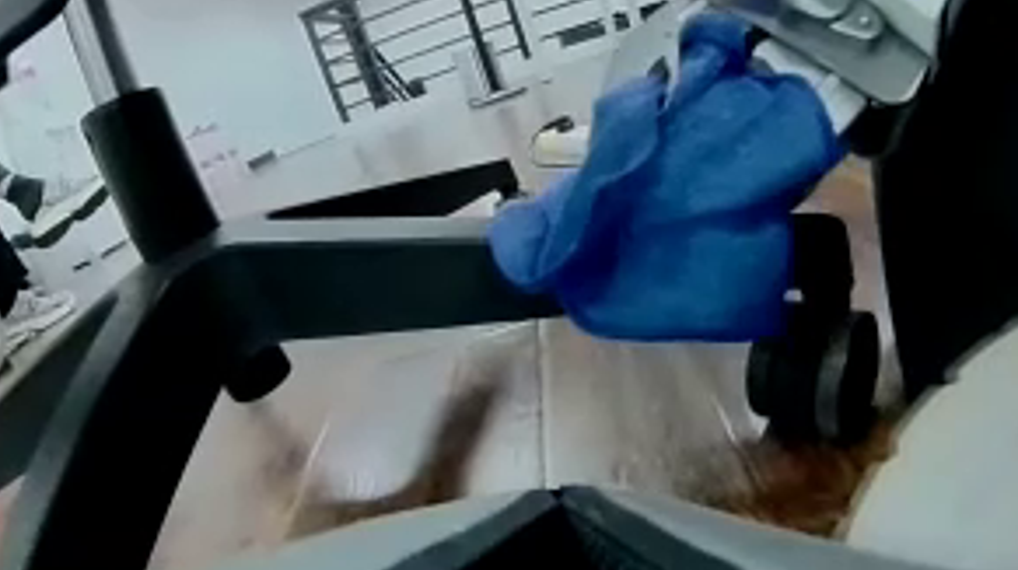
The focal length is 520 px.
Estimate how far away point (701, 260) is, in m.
0.167
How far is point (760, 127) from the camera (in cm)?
15.9
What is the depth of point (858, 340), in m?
0.191
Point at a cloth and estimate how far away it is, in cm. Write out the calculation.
Location: (669, 197)
Edges: (583, 330), (809, 82)
Size in pixels = √((809 − 583)² + (330 − 82)²) = 336 px
Physical size ≈ 11.4 cm
Depth = focal length × physical size / size in pixels = 520 × 11.4 / 336 = 17.6 cm
